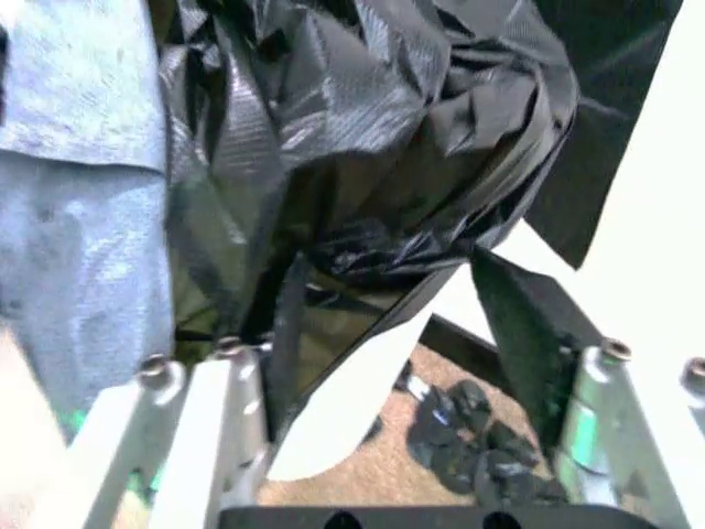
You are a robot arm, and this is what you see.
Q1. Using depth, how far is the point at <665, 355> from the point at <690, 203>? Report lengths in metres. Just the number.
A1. 0.133

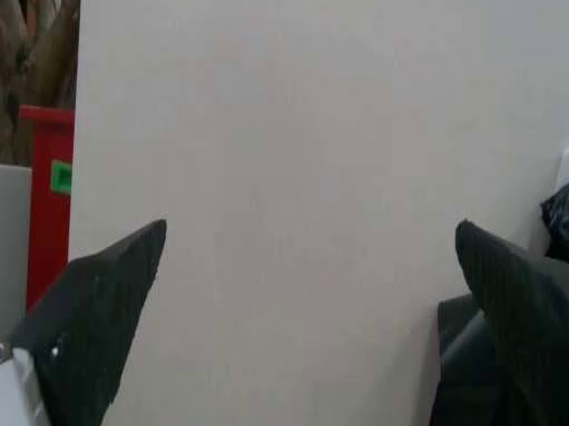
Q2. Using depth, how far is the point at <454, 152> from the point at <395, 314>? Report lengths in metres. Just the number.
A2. 0.157

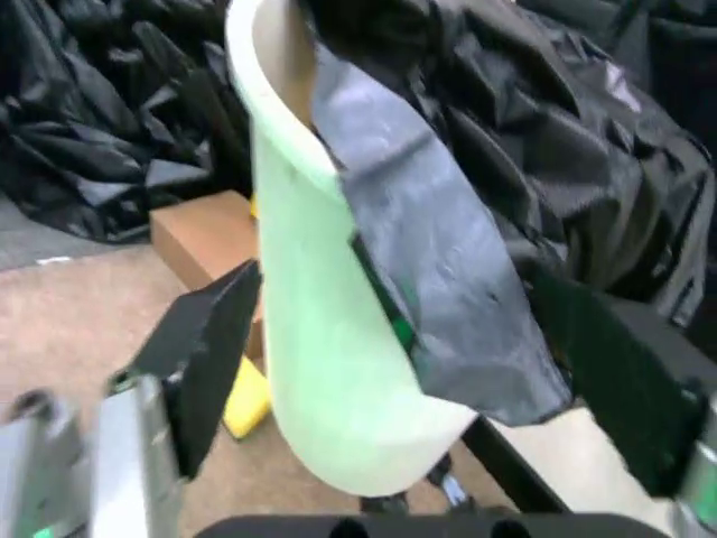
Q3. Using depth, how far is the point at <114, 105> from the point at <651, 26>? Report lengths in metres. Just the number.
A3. 0.792

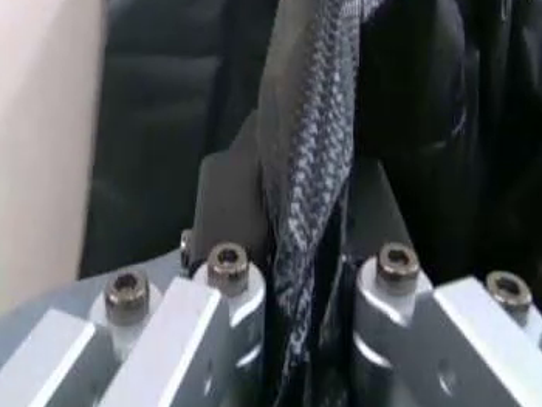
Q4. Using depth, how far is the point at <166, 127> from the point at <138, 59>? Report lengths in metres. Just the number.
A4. 0.038

